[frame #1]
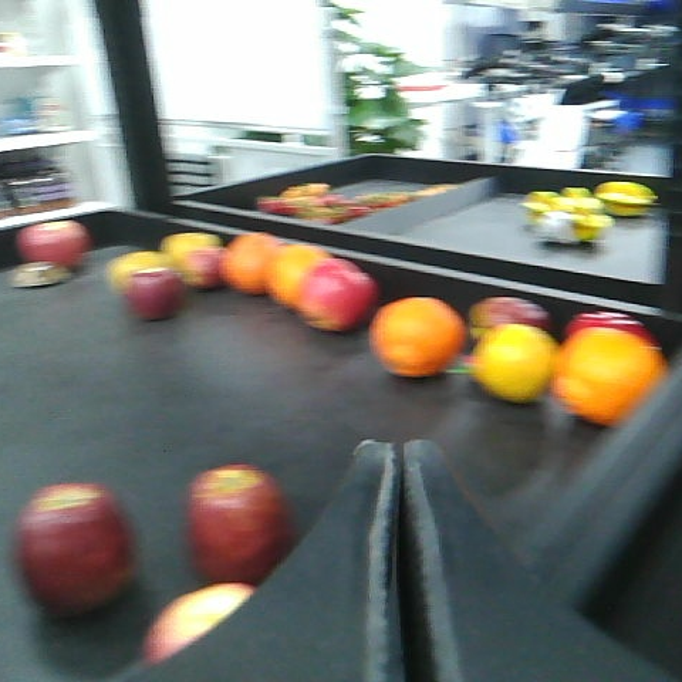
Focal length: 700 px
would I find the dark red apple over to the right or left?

Left.

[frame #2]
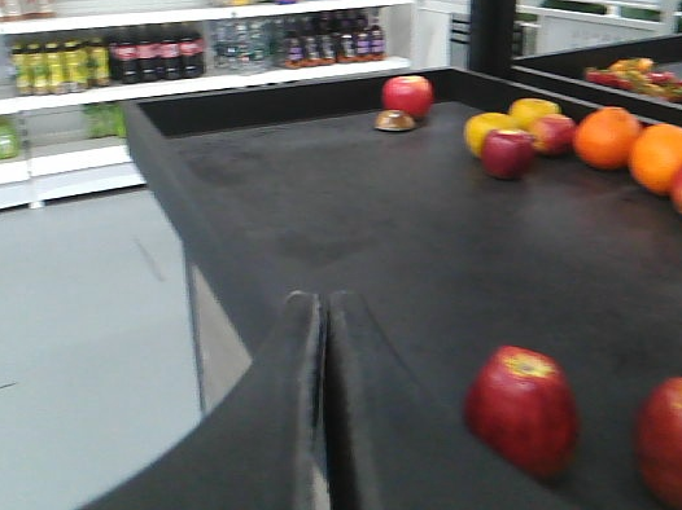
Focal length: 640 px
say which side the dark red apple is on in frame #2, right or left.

Right.

